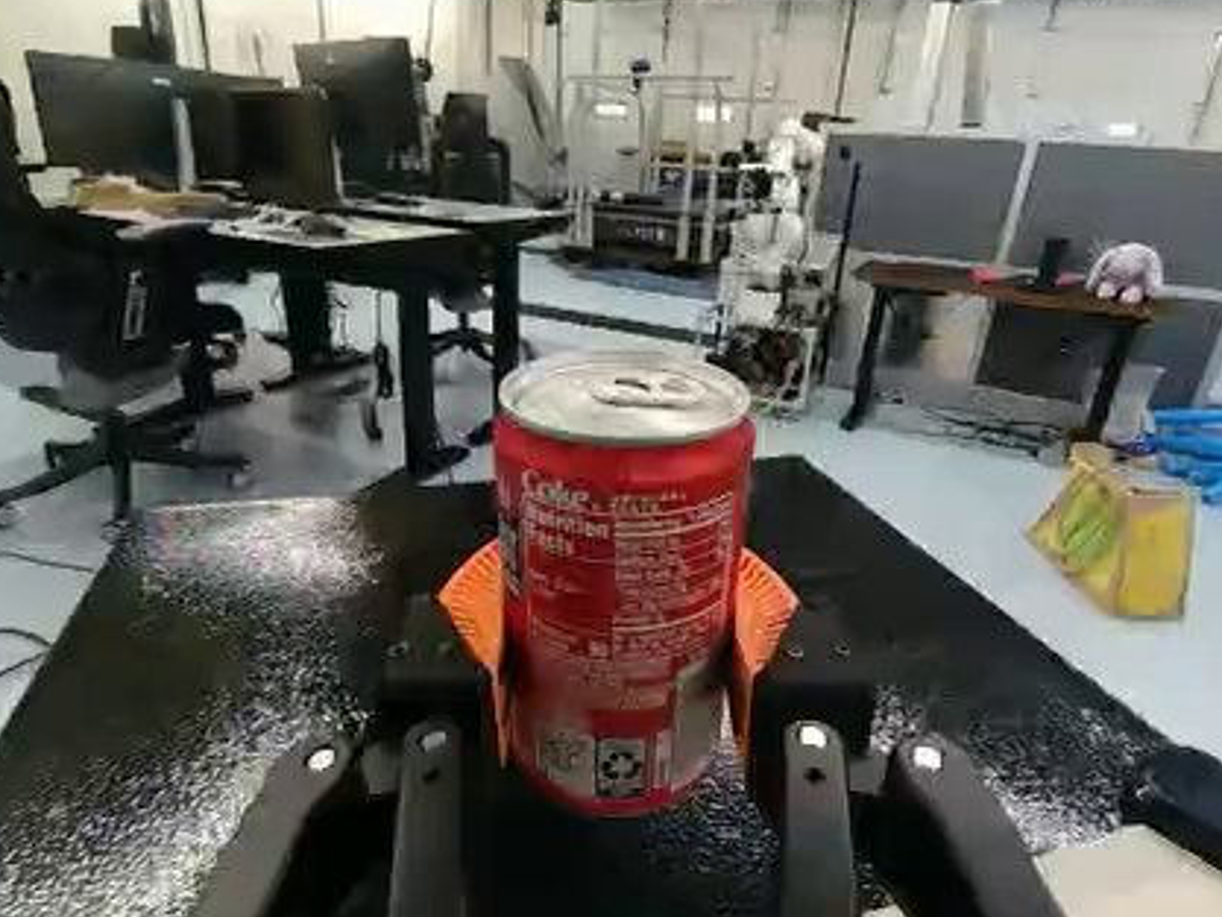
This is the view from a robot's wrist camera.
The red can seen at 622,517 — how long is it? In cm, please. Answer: Around 10.8 cm, longest side.
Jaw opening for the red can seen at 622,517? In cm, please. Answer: Something like 5.0 cm.
